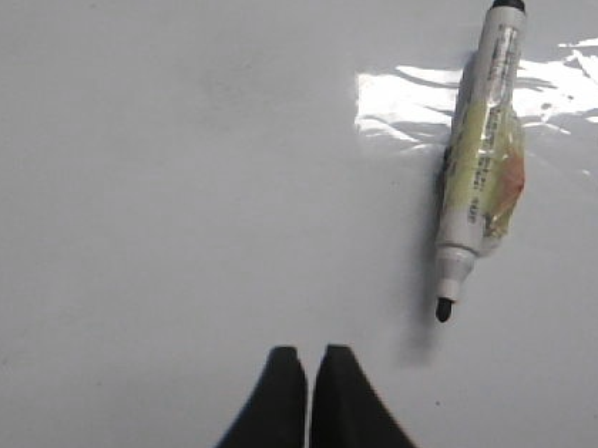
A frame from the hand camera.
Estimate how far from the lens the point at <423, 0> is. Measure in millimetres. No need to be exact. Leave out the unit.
300
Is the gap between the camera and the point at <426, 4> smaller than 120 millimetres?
No.
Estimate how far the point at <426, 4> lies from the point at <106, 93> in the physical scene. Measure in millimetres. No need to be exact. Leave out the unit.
141
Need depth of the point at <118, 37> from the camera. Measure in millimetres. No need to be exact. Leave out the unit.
297
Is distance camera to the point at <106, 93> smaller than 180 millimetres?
No.
